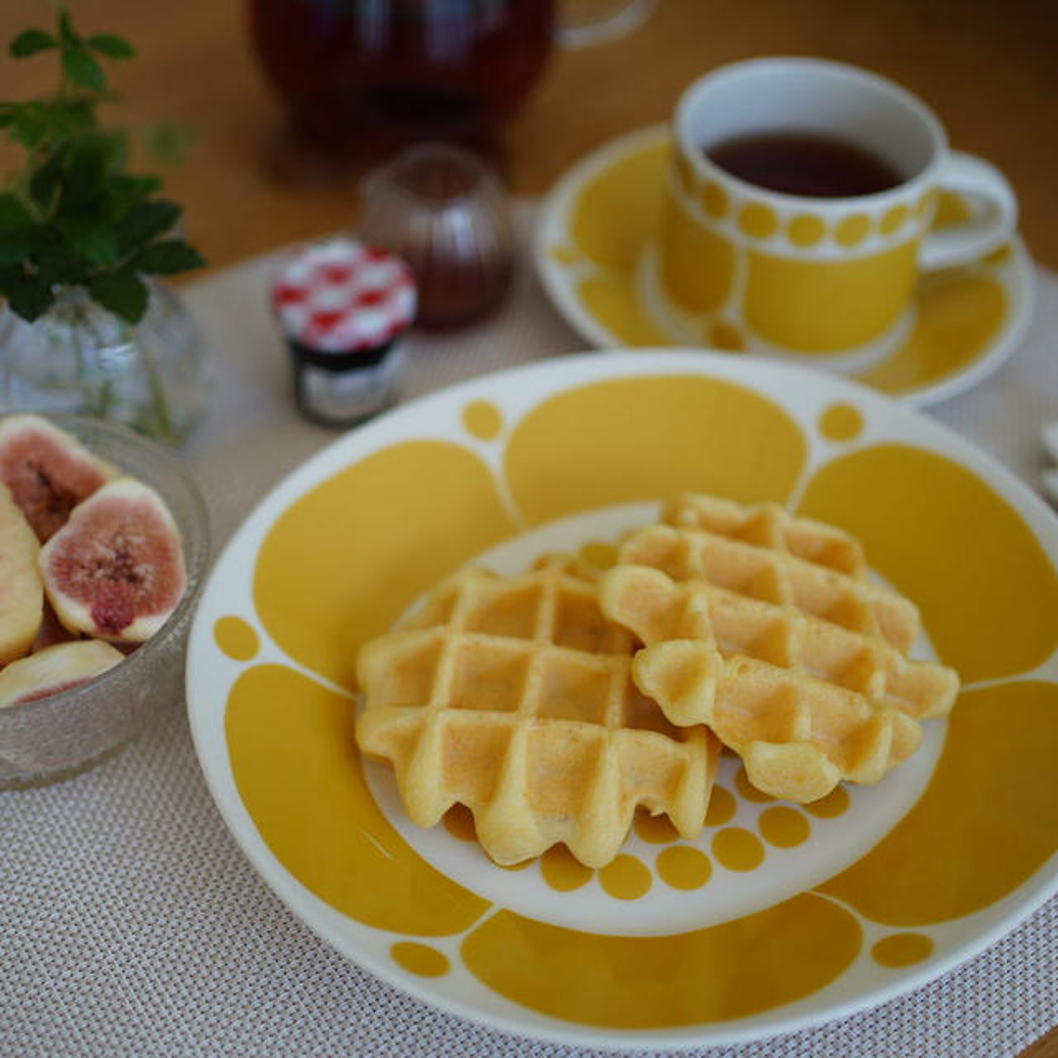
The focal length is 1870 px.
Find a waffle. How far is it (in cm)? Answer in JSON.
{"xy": [528, 719], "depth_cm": 48.5}
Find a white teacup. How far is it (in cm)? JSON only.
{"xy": [815, 237], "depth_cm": 58.2}
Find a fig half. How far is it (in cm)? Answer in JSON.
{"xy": [116, 564], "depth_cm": 51.2}
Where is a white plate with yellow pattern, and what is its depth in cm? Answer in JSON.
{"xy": [638, 309], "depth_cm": 63.8}
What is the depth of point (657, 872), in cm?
48.3
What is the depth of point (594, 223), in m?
0.67
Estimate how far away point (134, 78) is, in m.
0.75
